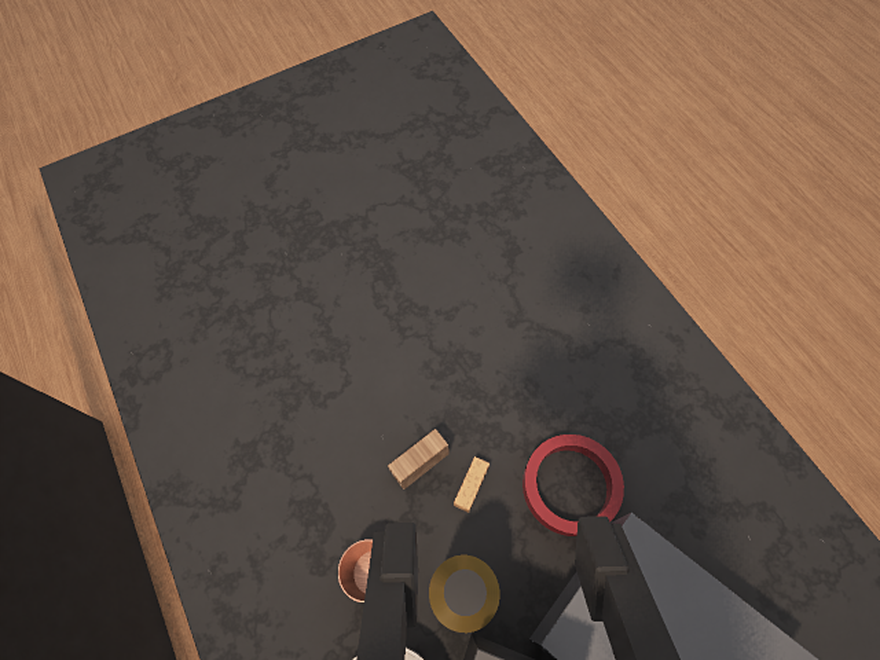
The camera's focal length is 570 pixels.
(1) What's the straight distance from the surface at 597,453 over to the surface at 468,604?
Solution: approx. 247 millimetres
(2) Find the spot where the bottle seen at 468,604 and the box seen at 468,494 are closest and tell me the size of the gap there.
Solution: approx. 48 millimetres
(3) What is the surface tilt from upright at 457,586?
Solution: approx. 90 degrees
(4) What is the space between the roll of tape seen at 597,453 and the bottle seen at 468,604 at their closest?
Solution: approx. 75 millimetres
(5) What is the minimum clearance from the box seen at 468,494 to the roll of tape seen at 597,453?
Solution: approx. 37 millimetres
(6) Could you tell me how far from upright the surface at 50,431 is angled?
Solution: approx. 0 degrees
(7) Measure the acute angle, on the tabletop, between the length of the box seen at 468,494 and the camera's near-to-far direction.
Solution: approx. 29 degrees
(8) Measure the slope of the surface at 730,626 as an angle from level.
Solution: approx. 0 degrees
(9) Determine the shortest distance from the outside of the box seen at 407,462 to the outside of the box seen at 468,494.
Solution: approx. 27 millimetres
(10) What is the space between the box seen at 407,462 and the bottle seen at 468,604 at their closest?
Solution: approx. 88 millimetres
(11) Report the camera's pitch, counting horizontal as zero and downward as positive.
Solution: approx. 65 degrees
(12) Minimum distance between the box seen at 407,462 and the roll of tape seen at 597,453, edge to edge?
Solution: approx. 82 millimetres
